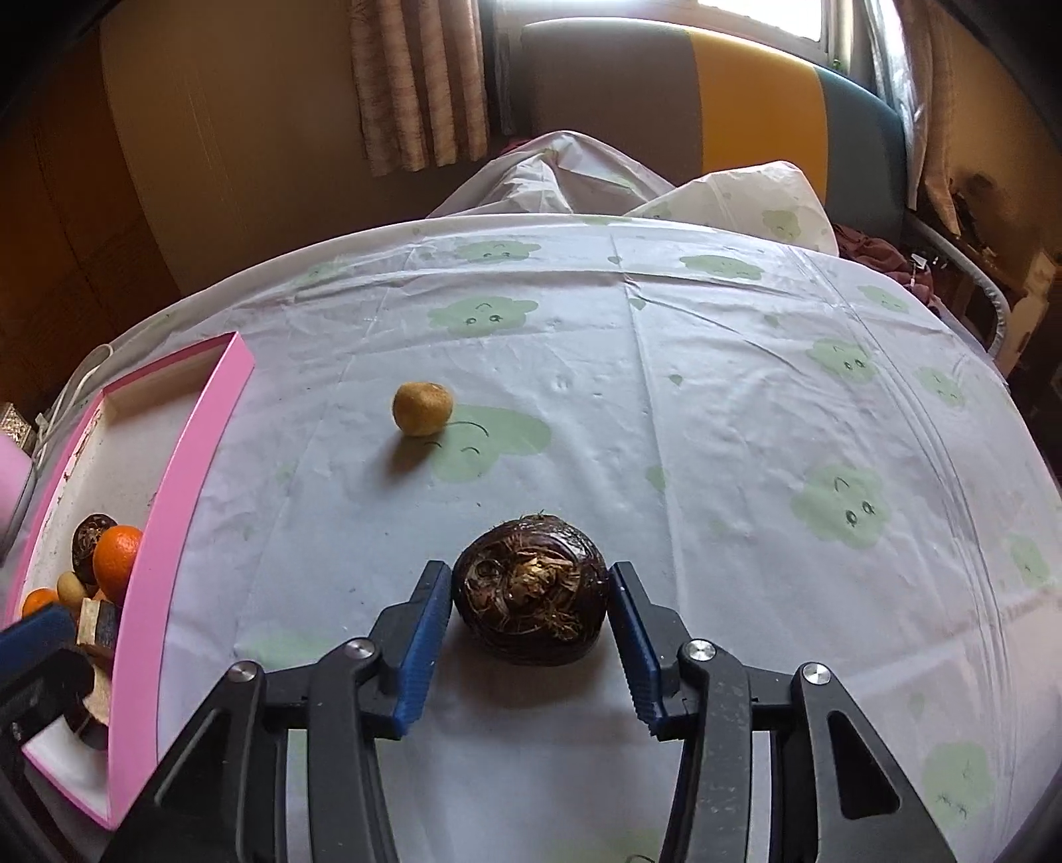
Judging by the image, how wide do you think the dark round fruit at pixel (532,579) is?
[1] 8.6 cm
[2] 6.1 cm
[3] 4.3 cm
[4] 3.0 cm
[3] 4.3 cm
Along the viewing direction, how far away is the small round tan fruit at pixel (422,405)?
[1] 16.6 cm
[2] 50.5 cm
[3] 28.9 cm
[1] 16.6 cm
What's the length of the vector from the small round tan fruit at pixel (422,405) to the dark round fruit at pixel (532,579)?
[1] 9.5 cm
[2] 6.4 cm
[1] 9.5 cm
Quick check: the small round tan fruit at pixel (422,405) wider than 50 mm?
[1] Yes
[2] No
[2] No
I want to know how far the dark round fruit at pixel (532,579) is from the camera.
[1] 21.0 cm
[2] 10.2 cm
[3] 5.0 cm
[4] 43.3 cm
[2] 10.2 cm
